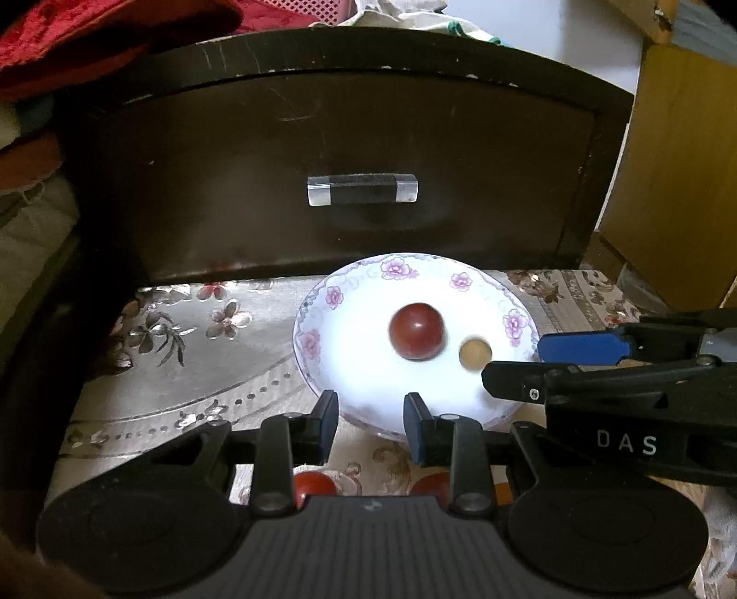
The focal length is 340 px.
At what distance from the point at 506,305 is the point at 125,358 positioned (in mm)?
335

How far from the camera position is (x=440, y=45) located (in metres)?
0.19

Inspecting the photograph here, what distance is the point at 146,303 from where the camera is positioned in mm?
289

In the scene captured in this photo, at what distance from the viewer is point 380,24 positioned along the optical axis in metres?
0.22

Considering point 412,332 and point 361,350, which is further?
point 361,350

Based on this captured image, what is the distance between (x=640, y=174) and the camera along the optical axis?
1.961ft

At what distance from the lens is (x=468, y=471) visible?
7.3 centimetres

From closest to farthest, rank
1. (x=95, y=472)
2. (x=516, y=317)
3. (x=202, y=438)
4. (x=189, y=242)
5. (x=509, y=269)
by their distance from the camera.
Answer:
(x=202, y=438) → (x=95, y=472) → (x=516, y=317) → (x=189, y=242) → (x=509, y=269)

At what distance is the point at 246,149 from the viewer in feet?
0.78

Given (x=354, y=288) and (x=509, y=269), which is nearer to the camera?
(x=354, y=288)

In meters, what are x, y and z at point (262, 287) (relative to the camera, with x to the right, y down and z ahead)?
(-0.101, -0.030, 0.308)

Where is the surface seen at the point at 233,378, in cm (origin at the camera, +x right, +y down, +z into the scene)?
(-10.4, 4.5, 24.4)

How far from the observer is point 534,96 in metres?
0.22

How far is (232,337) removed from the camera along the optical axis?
0.27 meters

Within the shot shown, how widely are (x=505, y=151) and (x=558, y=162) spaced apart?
0.06 meters

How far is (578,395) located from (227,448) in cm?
11.3

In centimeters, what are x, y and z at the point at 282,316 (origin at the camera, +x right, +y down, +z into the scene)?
(-7.6, -0.3, 28.9)

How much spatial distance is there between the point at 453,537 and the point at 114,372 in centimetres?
30.2

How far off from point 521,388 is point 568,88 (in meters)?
0.27

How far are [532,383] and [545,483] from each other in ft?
0.27

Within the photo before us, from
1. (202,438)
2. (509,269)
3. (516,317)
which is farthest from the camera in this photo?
(509,269)

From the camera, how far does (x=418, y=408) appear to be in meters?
0.13

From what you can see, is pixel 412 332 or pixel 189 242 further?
pixel 189 242
